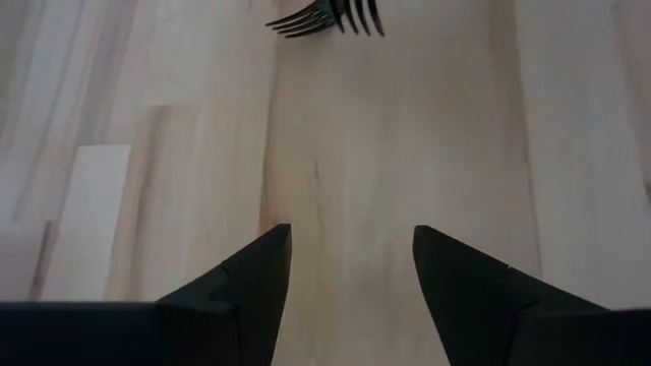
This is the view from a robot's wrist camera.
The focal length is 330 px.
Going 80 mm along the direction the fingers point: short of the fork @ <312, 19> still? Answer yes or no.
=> Yes
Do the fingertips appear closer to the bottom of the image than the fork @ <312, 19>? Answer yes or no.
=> Yes
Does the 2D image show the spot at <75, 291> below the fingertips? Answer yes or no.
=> Yes
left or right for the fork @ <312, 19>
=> Left
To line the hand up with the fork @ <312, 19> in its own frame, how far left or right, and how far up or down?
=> 20 mm to the left; 83 mm up
